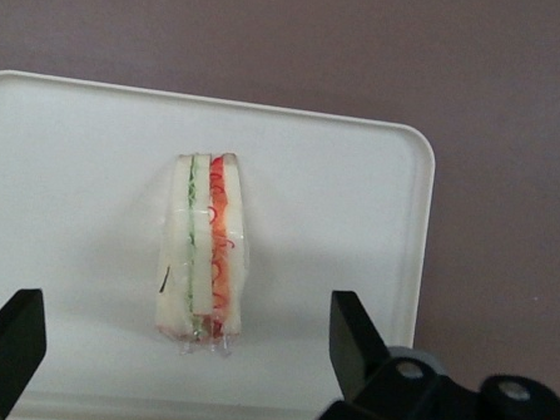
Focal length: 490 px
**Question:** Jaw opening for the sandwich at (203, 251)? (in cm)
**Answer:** Approximately 6.4 centimetres.

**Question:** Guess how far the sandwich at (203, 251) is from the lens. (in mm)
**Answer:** 337 millimetres from the camera.

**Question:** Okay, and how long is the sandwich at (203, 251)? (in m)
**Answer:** 0.137 metres end to end.

